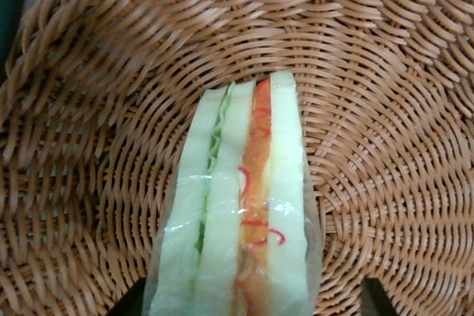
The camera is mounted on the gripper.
> what's the forward distance to the basket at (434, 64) from the fingertips along the gripper's pointing direction
[A] 0.07 m
[B] 0.04 m
[C] 0.02 m
[D] 0.01 m
B
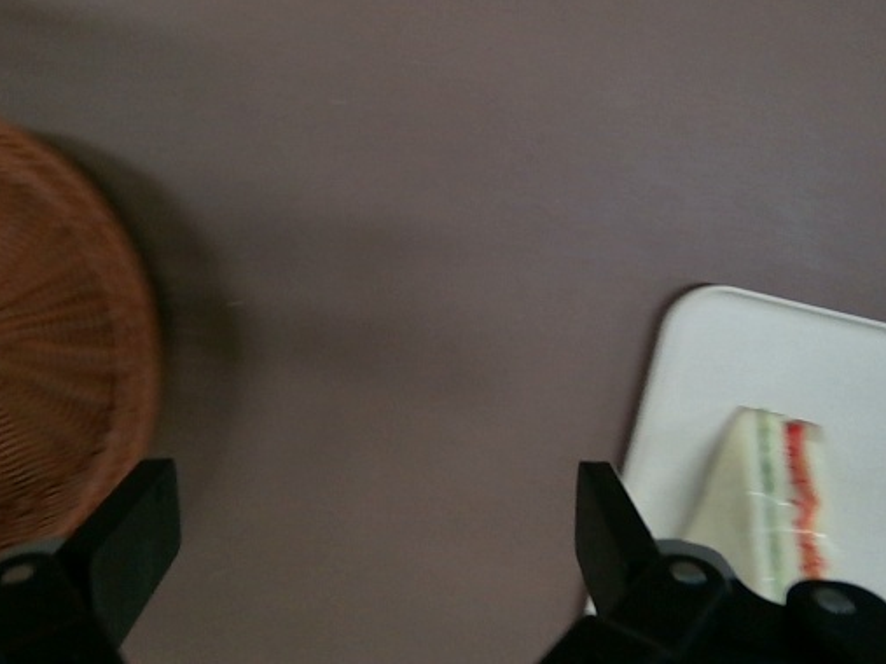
> what's the forward distance to the basket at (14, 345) from the fingertips along the gripper's pointing direction
[A] 0.36 m
[B] 0.25 m
[C] 0.52 m
[D] 0.18 m
B
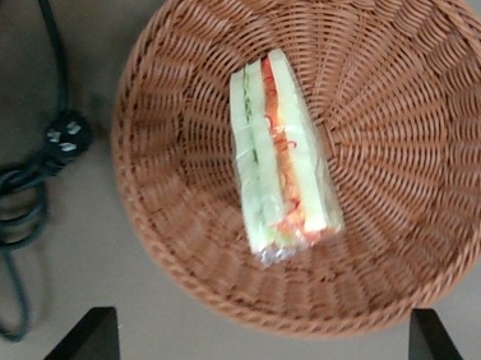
> what's the forward distance to the basket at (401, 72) from the fingertips along the gripper's pointing direction
[A] 0.14 m
[B] 0.23 m
[C] 0.38 m
[D] 0.08 m
B
